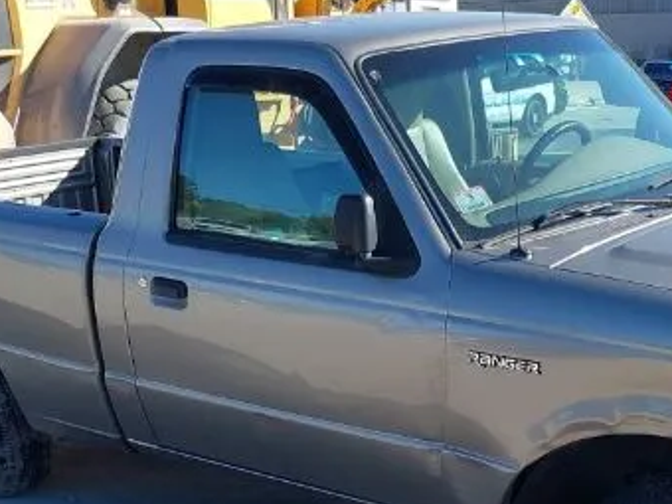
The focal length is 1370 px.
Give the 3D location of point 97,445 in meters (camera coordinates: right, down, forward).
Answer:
(-0.92, 0.75, 5.34)

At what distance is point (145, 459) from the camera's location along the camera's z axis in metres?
6.28

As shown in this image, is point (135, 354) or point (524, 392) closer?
point (524, 392)

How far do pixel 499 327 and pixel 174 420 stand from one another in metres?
1.54

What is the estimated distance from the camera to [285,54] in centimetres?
452

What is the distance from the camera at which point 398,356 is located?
4052 millimetres

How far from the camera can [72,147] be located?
7.01m

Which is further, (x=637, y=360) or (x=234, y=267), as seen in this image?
(x=234, y=267)

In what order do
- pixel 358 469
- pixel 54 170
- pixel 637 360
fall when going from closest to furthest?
1. pixel 637 360
2. pixel 358 469
3. pixel 54 170

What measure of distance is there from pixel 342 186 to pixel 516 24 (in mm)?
1077

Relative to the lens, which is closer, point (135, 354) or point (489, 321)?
point (489, 321)

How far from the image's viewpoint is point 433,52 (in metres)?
4.57

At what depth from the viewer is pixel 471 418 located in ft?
12.9

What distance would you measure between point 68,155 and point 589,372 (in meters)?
3.97

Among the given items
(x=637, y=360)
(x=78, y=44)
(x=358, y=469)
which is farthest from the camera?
(x=78, y=44)

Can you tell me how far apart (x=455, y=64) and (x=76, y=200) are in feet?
9.39

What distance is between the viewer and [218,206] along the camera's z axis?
4.67 metres

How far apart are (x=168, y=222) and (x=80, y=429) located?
1.05 metres

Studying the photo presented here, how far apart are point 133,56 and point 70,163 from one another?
4.32m

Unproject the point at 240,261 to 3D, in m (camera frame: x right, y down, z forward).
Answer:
(-0.31, 0.04, 4.51)

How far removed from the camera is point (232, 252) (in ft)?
15.0

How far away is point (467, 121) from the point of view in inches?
174

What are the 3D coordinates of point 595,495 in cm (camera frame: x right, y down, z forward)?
(78, 72, 401)
